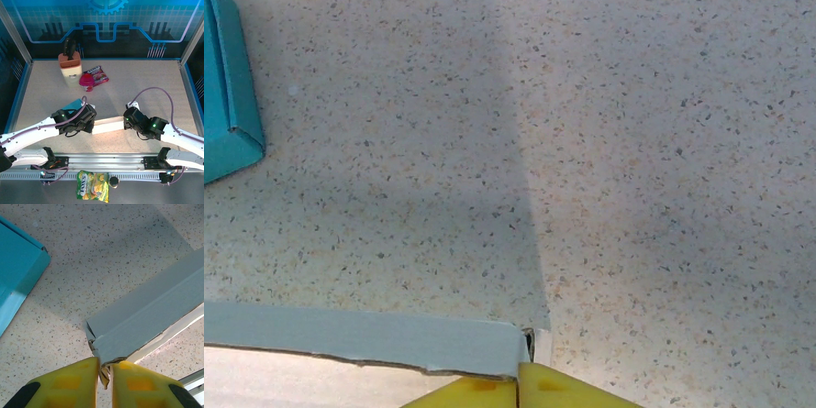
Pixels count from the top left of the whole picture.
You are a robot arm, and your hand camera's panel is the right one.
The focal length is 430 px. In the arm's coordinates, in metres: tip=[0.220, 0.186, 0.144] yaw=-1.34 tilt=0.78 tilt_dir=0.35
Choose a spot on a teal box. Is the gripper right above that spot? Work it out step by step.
Teal box: pixel (206, 81)
Spot straight below the gripper: (549, 376)
Gap right in the image ≈ -0.206 m
Gap up in the image ≈ 0.172 m
Image right, in the arm's axes = (cos(yaw), sin(yaw)) = (cos(-1.34), sin(-1.34)) = (0.229, -0.973)
Image up, in the arm's axes = (-sin(yaw), cos(yaw)) = (0.973, 0.229)
Move = gap right * image right + gap up * image up = -0.206 * (0.229, -0.973) + 0.172 * (0.973, 0.229) = (0.120, 0.240) m
New position = tip + move = (0.220, 0.186) + (0.120, 0.240) = (0.340, 0.426) m
Distance to move = sqrt(0.120^2 + 0.240^2) = 0.268 m
Lined up (within 0.02 m)? 0.268 >= 0.02, so no
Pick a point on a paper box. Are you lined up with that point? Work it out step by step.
Paper box: pixel (324, 339)
Spot straight below the gripper: (549, 376)
Gap right in the image ≈ -0.041 m
Gap up in the image ≈ 0.010 m
Image right, in the arm's axes = (cos(yaw), sin(yaw)) = (cos(-1.34), sin(-1.34)) = (0.229, -0.973)
Image up, in the arm's axes = (-sin(yaw), cos(yaw)) = (0.973, 0.229)
Move = gap right * image right + gap up * image up = -0.041 * (0.229, -0.973) + 0.010 * (0.973, 0.229) = (0.000, 0.042) m
New position = tip + move = (0.220, 0.186) + (0.000, 0.042) = (0.220, 0.228) m
Distance to move = sqrt(0.000^2 + 0.042^2) = 0.042 m
Lined up (within 0.02 m)? 0.042 >= 0.02, so no
